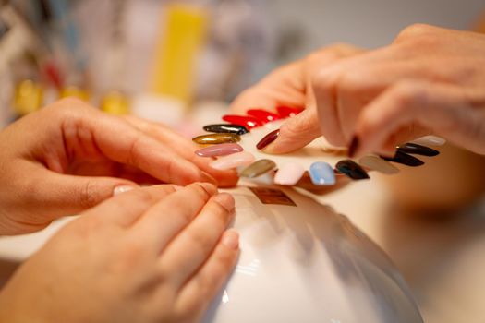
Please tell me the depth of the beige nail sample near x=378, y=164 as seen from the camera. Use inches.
Roughly 13.2 in.

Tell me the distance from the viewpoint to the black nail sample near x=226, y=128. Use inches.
Roughly 14.6 in.

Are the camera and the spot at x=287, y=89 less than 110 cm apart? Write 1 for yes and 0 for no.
1

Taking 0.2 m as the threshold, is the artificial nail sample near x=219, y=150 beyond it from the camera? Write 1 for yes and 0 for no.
1

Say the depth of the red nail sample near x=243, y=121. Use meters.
Roughly 0.390 m.

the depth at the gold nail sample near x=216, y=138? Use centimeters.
Roughly 36.0 cm.

